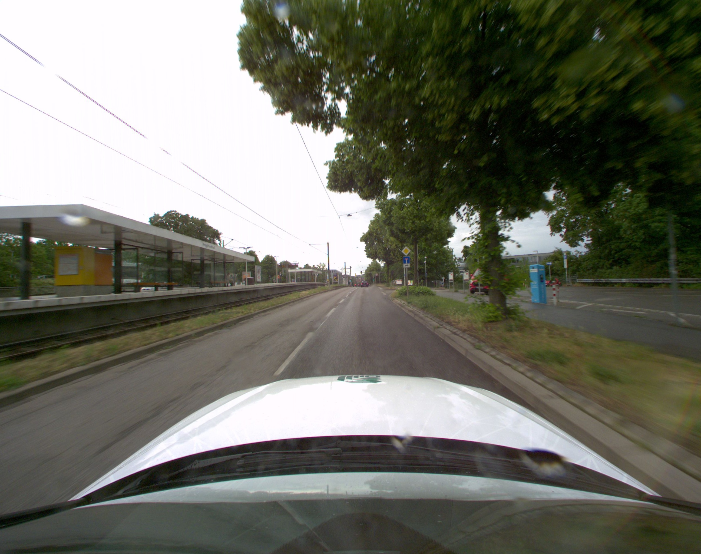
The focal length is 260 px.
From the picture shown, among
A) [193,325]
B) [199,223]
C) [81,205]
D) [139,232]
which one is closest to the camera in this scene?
[193,325]

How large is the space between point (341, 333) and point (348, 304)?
7.96 m

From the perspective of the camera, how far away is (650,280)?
19913 millimetres

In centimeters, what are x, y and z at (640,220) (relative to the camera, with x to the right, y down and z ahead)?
(2016, -383, 1856)

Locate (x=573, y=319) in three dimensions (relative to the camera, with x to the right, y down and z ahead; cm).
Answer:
(613, 123, 738)

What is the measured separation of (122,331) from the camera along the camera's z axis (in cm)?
849

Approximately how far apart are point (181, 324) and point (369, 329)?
579 cm

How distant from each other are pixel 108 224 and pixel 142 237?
2.64 m

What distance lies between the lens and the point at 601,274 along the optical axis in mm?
24307

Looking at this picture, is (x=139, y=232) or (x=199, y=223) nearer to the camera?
(x=139, y=232)

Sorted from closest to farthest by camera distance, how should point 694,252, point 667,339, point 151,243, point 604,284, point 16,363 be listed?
point 16,363 < point 667,339 < point 151,243 < point 694,252 < point 604,284

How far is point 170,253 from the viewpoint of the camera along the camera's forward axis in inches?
642

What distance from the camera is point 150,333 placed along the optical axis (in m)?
6.80

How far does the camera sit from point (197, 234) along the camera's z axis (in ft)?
165

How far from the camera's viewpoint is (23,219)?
8754mm

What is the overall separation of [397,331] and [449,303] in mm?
5645

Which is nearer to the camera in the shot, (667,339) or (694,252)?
(667,339)

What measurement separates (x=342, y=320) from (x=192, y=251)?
12770mm

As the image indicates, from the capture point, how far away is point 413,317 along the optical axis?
9.63 m

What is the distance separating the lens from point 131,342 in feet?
19.3

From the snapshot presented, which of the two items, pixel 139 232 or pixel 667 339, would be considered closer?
pixel 667 339

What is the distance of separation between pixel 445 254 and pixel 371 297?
42149 millimetres

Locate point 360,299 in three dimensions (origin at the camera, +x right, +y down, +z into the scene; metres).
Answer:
(0.40, 1.69, 19.04)
